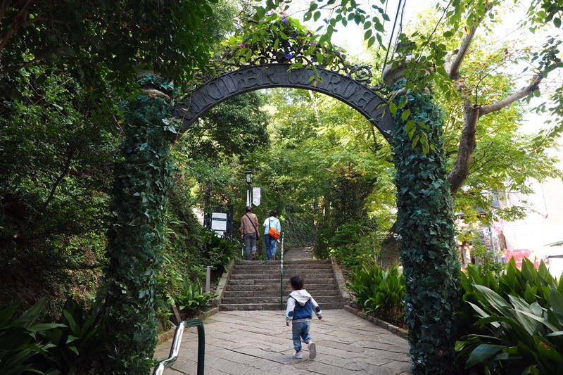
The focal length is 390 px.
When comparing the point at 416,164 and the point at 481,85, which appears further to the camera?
the point at 481,85

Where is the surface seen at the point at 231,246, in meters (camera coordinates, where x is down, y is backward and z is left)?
(1.80, -11.73, 1.53)

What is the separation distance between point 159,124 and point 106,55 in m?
1.19

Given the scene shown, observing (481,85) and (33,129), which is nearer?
(33,129)

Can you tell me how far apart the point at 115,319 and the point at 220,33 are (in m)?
9.82

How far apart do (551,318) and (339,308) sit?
22.3 feet

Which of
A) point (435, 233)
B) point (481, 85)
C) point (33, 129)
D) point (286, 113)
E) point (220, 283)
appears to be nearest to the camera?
point (33, 129)

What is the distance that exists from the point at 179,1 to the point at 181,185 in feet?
18.6

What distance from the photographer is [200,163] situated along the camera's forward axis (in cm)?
1156

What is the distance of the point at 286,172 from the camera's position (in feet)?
50.8

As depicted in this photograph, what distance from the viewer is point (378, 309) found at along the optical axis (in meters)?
7.36

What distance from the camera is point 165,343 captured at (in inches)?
235

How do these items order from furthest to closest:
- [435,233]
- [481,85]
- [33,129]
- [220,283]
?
[220,283] > [481,85] > [435,233] > [33,129]

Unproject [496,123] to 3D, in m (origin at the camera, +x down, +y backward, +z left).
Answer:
(-1.61, -9.71, -5.42)

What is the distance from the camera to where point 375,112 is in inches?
196

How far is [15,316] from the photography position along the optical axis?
3.56m

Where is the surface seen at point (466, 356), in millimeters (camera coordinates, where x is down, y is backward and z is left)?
(1738, -3963, -1908)

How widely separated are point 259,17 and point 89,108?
10.4 ft

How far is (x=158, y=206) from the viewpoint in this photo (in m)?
4.25

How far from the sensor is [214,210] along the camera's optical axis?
12961mm

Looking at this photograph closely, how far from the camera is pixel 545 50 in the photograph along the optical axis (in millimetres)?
4203

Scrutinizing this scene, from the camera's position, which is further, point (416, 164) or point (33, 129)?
point (416, 164)

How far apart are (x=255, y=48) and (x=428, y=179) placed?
2689 mm
